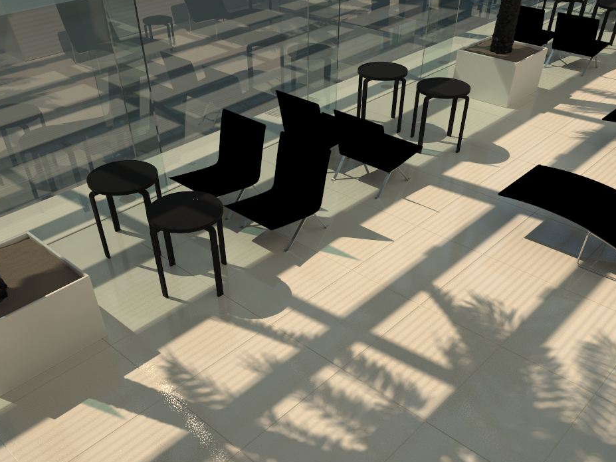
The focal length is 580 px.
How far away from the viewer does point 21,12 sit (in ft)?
17.7

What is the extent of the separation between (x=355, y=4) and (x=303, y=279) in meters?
4.61

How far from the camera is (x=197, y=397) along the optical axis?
4.37 meters

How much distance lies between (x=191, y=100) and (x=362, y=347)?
375 cm

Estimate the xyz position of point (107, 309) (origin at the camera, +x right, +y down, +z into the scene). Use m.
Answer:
(-1.85, 0.72, 5.29)

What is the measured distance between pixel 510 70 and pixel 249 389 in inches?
271

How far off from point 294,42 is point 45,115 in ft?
11.3

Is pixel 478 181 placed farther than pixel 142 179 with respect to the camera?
Yes

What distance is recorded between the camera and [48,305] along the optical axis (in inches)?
175

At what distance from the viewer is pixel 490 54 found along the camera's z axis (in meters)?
9.57

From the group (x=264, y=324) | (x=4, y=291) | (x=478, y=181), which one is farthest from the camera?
(x=478, y=181)

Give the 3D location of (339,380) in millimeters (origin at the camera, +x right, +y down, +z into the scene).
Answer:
(253, 1189, 4531)

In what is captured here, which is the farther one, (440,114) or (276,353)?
(440,114)

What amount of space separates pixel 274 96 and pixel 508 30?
391 cm

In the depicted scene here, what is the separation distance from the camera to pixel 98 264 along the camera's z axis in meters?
5.91

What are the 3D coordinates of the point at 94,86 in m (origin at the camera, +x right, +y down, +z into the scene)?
(-2.12, -1.40, 6.09)

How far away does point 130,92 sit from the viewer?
6.24 metres

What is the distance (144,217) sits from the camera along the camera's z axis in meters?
6.70

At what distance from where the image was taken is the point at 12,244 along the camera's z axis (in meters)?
5.09

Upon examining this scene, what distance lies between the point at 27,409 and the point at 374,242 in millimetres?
3701

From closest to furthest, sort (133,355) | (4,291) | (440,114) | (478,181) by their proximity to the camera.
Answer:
(4,291), (133,355), (478,181), (440,114)

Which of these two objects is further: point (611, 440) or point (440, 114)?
point (440, 114)

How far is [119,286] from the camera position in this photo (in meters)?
5.60
